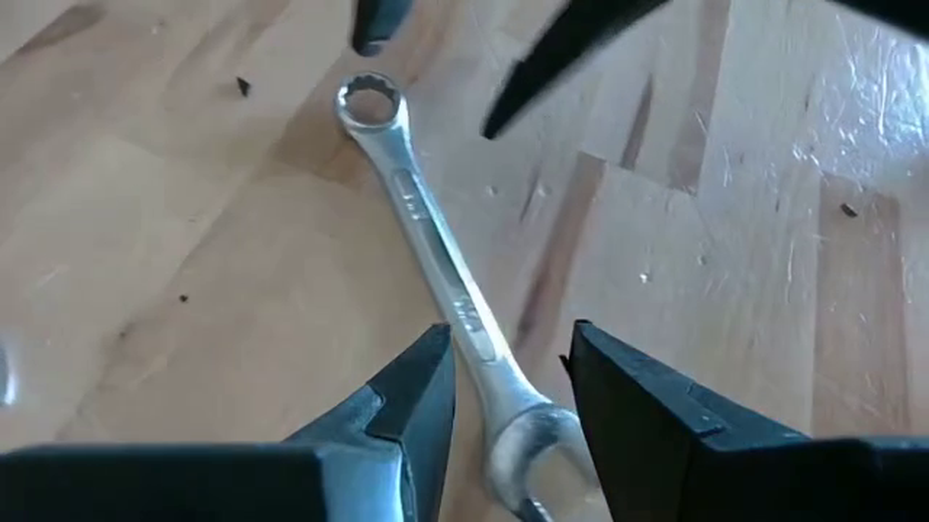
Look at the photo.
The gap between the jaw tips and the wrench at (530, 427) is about 24 millimeters.
